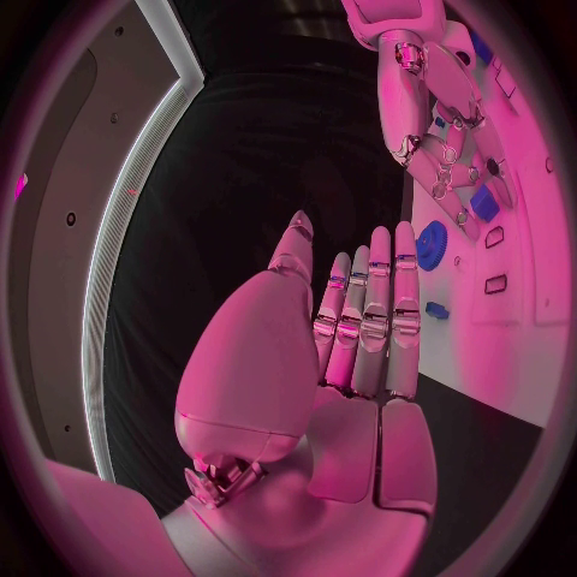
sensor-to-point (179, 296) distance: 76.4 cm.
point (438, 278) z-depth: 16.8 cm.
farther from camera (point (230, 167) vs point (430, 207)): Point (230, 167).
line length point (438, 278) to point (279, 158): 75.3 cm.
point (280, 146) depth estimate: 68.9 cm.
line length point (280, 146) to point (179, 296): 81.3 cm.
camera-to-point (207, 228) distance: 73.8 cm.
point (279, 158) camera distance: 68.4 cm.
